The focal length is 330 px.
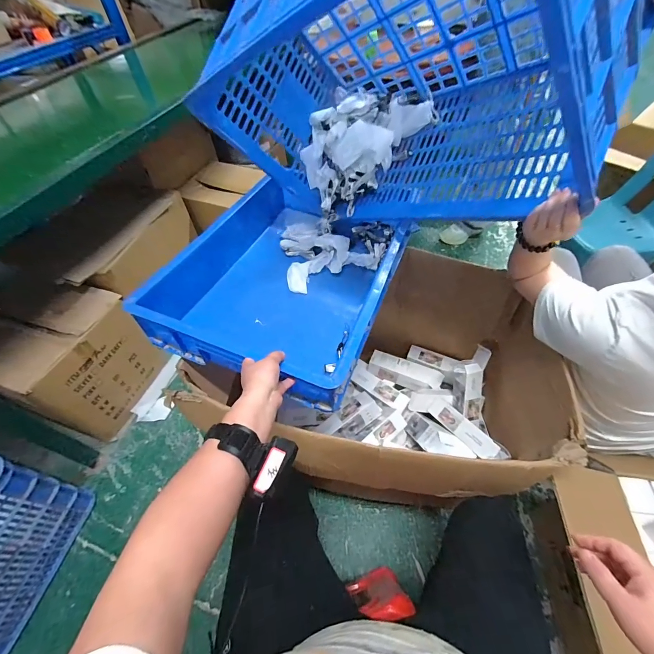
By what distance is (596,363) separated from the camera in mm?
572

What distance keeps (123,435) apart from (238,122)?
110.5 centimetres

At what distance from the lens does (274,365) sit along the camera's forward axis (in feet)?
1.539

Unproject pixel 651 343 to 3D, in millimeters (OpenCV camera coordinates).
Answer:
(488, 25, 494)

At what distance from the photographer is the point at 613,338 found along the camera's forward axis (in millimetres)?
518

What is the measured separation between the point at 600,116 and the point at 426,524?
102.0cm

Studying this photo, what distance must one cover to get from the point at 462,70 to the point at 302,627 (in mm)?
1012

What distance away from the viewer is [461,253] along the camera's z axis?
1.689 metres

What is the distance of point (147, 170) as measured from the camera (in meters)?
1.365

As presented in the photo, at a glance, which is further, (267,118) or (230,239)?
(230,239)

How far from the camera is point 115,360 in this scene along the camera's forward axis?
1109mm

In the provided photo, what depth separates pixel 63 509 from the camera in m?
0.954

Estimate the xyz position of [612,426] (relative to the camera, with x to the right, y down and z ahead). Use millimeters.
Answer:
(583, 202, 672)

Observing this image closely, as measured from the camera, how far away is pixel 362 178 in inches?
30.86

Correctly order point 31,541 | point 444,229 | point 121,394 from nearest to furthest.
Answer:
point 31,541 < point 121,394 < point 444,229

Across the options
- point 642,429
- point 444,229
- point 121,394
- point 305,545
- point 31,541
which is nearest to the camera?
point 305,545

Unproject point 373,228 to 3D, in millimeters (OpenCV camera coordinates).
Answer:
(128, -273, 910)

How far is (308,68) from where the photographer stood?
74.7 cm

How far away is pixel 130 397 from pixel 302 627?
103.3cm

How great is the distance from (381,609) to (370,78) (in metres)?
1.044

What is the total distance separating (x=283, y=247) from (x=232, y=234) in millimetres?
130

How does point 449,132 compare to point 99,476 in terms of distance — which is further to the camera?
point 99,476

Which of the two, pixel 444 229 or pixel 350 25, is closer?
pixel 350 25
